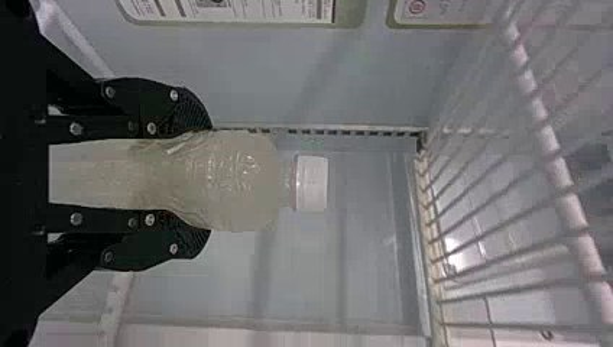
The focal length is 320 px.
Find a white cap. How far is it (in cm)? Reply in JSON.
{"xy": [311, 165], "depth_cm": 15.8}
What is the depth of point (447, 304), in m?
0.24
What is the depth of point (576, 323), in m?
0.12
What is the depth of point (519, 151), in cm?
16.2
